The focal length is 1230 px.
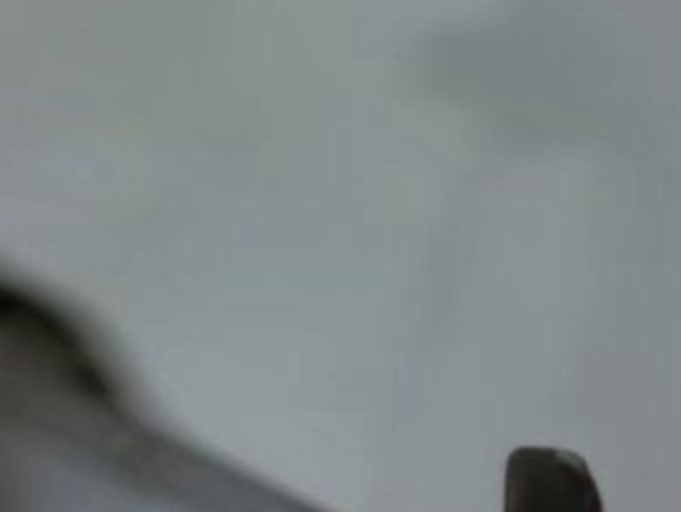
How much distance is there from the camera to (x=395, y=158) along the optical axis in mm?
419

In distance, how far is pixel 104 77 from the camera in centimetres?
41.8

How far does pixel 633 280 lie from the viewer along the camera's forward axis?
0.43 m

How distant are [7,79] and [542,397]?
0.22 meters

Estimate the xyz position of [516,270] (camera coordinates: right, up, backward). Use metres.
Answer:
(0.061, -0.005, -0.429)

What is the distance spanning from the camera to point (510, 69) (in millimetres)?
405

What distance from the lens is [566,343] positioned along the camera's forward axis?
1.434 feet

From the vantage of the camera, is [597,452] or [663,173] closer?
[663,173]

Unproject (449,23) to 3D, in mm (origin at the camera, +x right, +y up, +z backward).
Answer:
(36, 77, -401)

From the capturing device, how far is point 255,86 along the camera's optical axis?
0.41 meters

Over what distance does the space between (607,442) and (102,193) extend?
20.2 centimetres

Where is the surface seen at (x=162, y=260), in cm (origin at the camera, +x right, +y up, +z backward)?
(-6.3, -0.1, -43.8)

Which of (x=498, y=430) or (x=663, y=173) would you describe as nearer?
(x=663, y=173)

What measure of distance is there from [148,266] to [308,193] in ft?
0.21

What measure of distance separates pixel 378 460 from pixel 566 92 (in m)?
0.15

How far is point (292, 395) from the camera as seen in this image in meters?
0.45

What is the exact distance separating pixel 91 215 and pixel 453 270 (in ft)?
0.42

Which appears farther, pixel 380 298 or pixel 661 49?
pixel 380 298

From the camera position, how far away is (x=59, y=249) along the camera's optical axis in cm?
44.1

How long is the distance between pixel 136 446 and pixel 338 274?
0.388ft

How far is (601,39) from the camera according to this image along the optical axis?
1.307 ft
